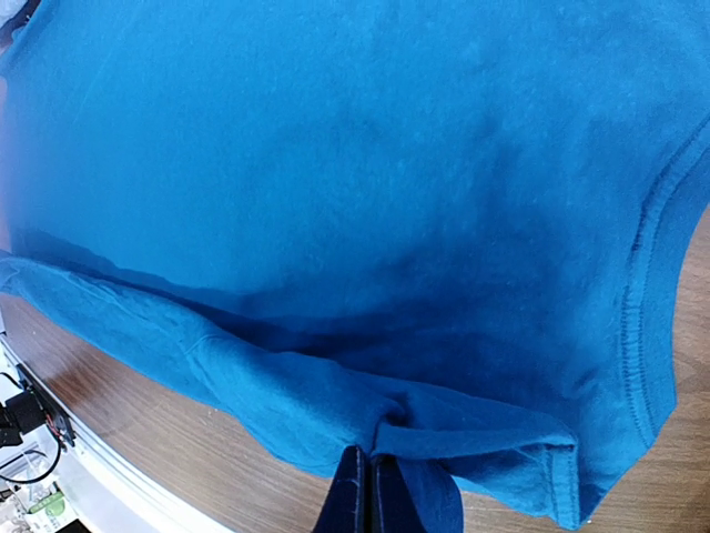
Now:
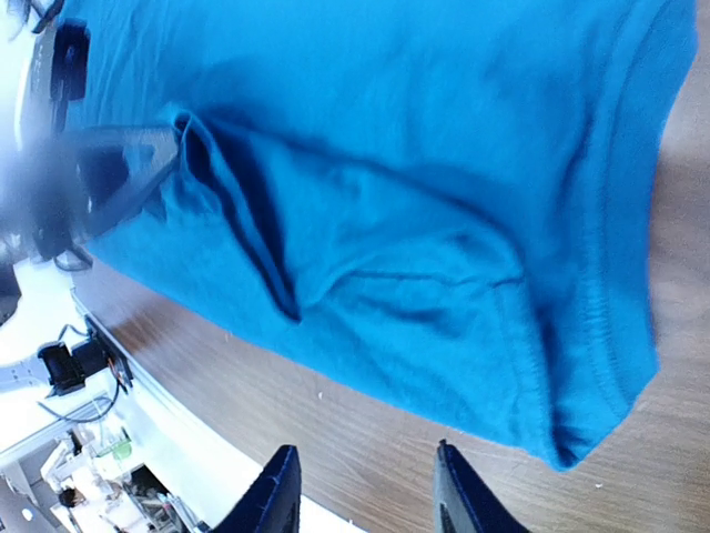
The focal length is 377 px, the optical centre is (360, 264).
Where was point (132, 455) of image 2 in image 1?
[66, 511]
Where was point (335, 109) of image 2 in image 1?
[376, 206]
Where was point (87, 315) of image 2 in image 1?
[19, 366]
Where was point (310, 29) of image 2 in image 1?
[353, 116]
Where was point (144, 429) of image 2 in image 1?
[85, 487]
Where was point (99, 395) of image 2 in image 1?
[29, 448]
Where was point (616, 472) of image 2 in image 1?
[605, 508]
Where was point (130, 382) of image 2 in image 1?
[72, 441]
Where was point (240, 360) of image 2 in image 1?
[224, 435]
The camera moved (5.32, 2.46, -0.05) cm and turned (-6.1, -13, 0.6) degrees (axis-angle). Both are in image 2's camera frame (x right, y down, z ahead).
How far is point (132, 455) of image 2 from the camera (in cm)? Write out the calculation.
In image 1: (66, 511)
Lens distortion: too large to triangulate
Depth ≈ 84.0 cm
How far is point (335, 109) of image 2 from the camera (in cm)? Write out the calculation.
In image 1: (376, 206)
Lens distortion: too large to triangulate
Depth ≈ 15.3 cm
